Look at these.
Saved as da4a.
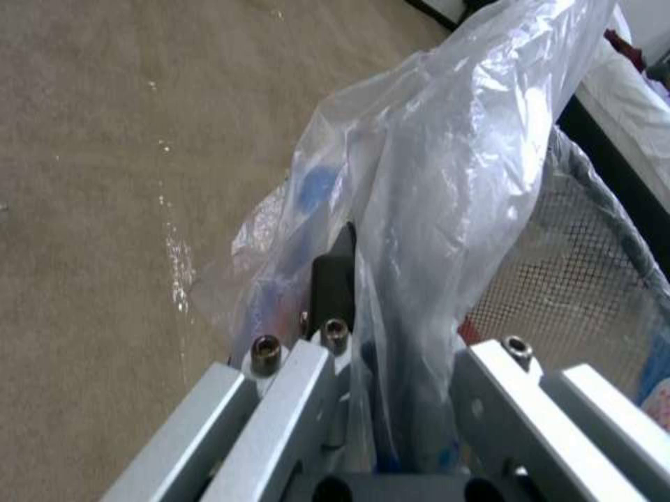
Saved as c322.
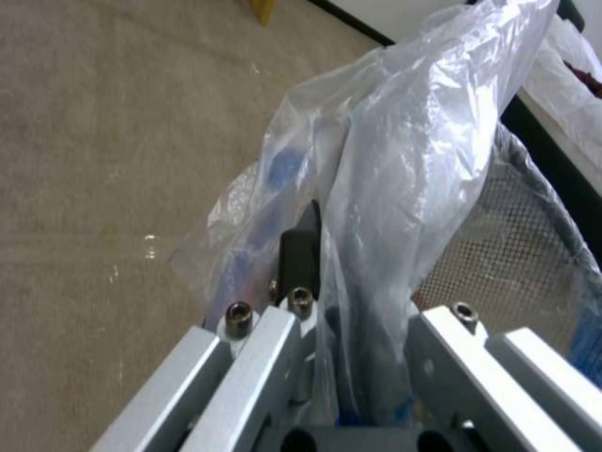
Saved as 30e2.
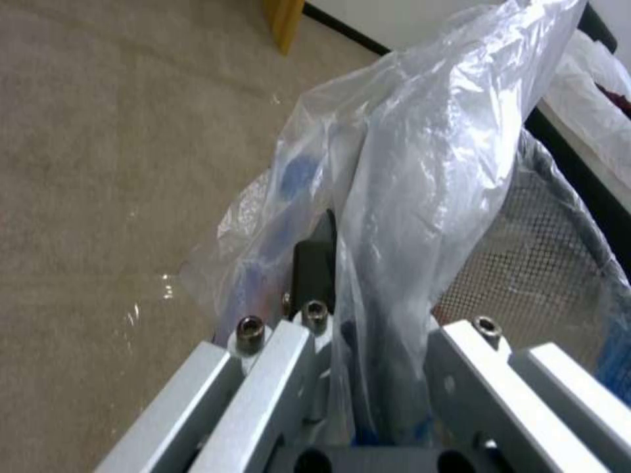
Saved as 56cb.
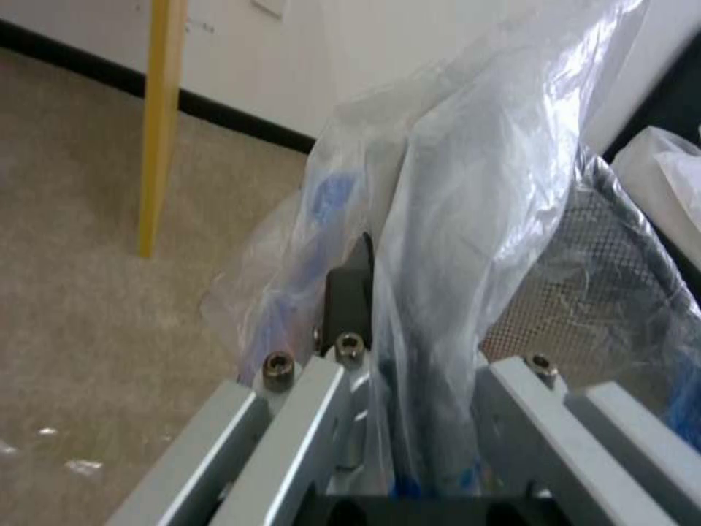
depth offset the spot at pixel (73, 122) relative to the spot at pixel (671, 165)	-435 mm
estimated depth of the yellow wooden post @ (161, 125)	576 mm
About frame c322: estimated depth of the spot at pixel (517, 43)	113 mm
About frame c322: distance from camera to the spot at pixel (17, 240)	467 mm
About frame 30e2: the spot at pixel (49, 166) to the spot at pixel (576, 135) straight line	2249 mm
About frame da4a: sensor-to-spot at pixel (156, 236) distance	563 mm
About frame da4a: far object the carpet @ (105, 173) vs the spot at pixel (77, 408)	The carpet @ (105, 173)
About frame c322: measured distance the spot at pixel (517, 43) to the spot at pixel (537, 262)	116 mm
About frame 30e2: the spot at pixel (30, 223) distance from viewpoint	522 mm
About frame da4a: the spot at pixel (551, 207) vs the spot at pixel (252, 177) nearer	The spot at pixel (551, 207)
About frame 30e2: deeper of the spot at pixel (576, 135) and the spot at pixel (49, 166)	The spot at pixel (576, 135)
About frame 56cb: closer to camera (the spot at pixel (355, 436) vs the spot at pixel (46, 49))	The spot at pixel (355, 436)
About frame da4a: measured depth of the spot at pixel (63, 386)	412 mm
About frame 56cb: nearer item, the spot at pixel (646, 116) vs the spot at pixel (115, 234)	The spot at pixel (115, 234)
